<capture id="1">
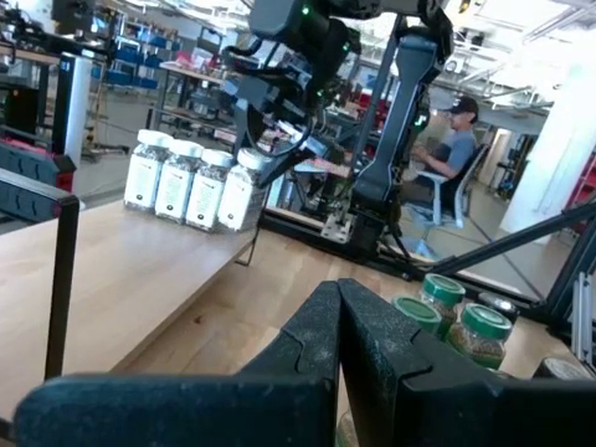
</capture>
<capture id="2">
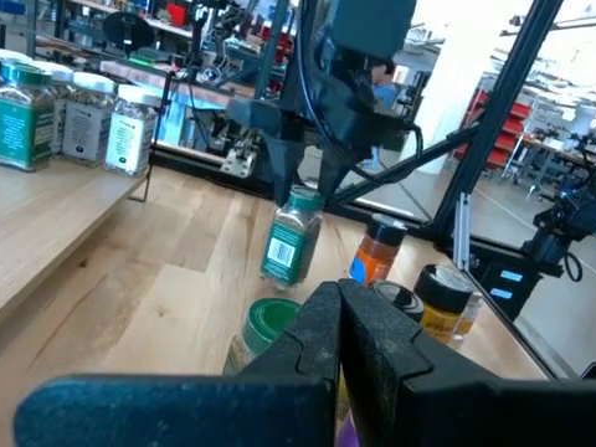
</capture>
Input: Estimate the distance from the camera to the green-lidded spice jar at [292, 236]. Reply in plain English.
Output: Approximately 41.7 cm.
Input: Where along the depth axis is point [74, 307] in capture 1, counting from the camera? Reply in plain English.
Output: Point [74, 307] in capture 1 sits about 32.2 cm away.
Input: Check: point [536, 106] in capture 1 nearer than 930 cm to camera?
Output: Yes
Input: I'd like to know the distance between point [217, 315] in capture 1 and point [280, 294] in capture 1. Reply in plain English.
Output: Best guess: 11.8 cm.
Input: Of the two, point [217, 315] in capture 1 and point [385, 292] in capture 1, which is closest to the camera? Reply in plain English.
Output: Point [217, 315] in capture 1 is closer.
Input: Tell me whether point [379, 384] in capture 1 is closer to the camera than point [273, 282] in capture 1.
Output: Yes
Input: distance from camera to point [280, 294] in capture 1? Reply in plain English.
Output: That's 55.1 cm.
